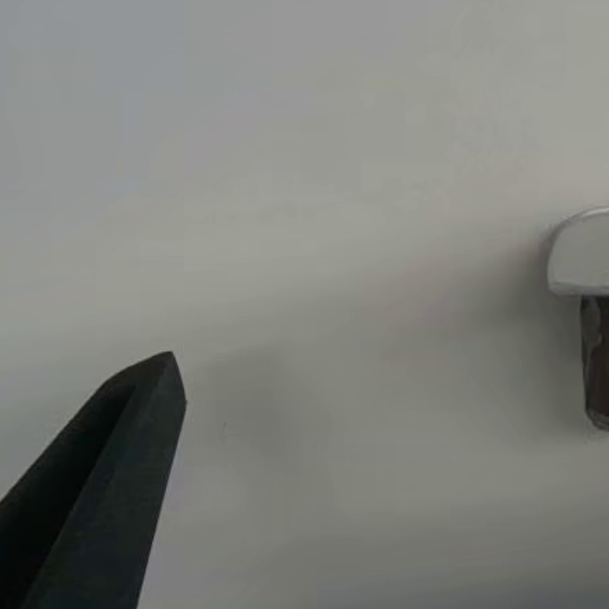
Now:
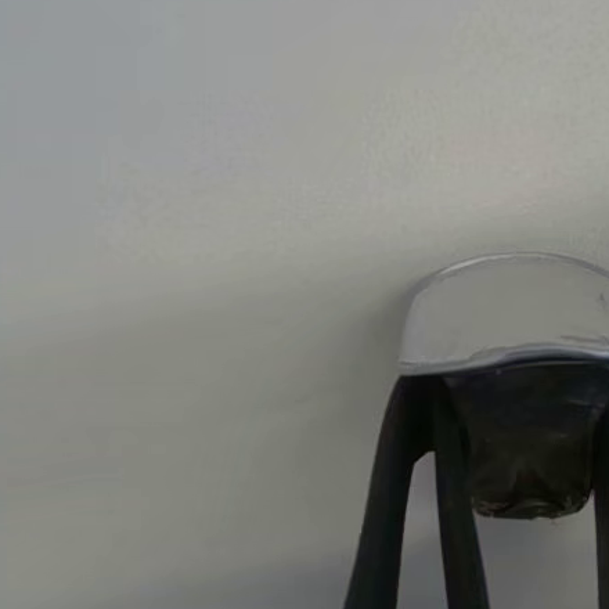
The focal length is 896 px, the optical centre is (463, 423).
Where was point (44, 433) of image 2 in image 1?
[117, 336]
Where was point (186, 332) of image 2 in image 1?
[245, 241]
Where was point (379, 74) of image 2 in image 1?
[418, 2]
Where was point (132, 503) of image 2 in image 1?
[197, 398]
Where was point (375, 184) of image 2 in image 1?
[415, 103]
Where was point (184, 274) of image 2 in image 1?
[244, 187]
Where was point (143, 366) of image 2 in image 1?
[206, 272]
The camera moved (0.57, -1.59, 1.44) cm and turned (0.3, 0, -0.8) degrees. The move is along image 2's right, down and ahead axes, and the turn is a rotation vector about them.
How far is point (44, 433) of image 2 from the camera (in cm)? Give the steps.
In image 1: (117, 336)
Lens distortion: small
Without the rotation = (117, 336) rotated by (-0.3, 0, 0.8) degrees = (118, 336)
Disparity in y = 336 - 433 = -97 px
Pixels from centre = 336 - 423 = -87 px
Depth = (focal length · move down - pixels from centre · move ahead) / disparity = (896 · (-1.59) - (-87) · 1.44) / (-97) = (-1424.64 - (-125.28)) / (-97) = -1299.36 / (-97) = 13.4 cm
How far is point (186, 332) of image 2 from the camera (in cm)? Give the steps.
In image 1: (245, 241)
Lens distortion: small
Without the rotation = (245, 241) rotated by (-0.3, 0, 0.8) degrees = (248, 243)
Disparity in y = 243 - 332 = -89 px
Pixels from centre = 243 - 423 = -180 px
Depth = (focal length · move down - pixels from centre · move ahead) / disparity = (896 · (-1.59) - (-180) · 1.44) / (-89) = (-1424.64 - (-259.2)) / (-89) = -1165.44 / (-89) = 13.1 cm
